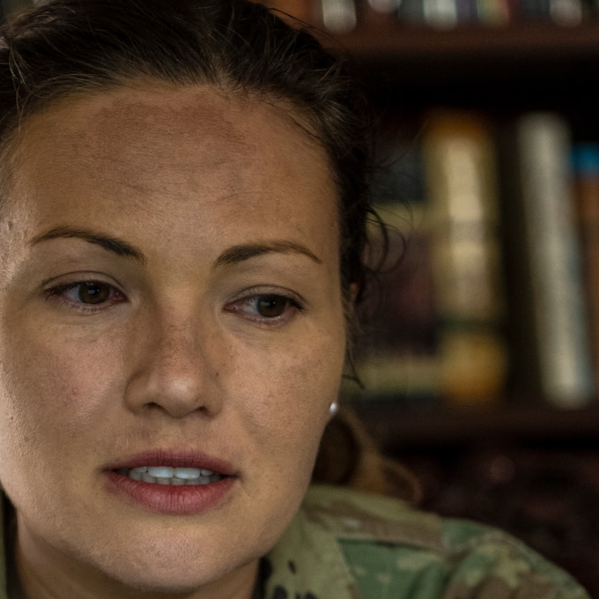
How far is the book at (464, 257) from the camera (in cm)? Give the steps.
Edge pixels: (455, 112), (477, 404)
Real size ≈ 14.6 cm
Apparent size = √((477 − 455)² + (404 − 112)²) = 293 px
Focal length ≈ 4180 px
Distance from the camera = focal length × real size ÷ apparent size = 4180 × 14.6 ÷ 293 = 208.3 cm
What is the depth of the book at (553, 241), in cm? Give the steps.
Edge pixels: (540, 112), (568, 406)
Real size ≈ 14.7 cm
Apparent size = √((568 − 540)² + (406 − 112)²) = 295 px
Distance from the camera = focal length × real size ÷ apparent size = 4180 × 14.7 ÷ 295 = 208.3 cm
